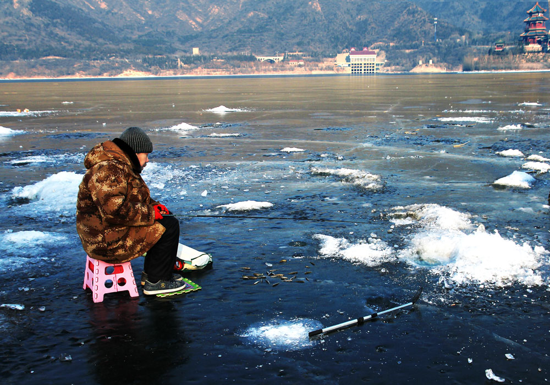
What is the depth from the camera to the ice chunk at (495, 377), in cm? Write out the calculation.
Edge pixels: (485, 369), (502, 382)
Physical span across the view ≈ 13.7 cm
Span in the image = √((502 - 485)² + (382 - 369)²) = 21 px
Focal length ≈ 490 px
Distance from the camera = focal length · physical span / span in the image = 490 · 13.7 / 21 = 319.7 cm
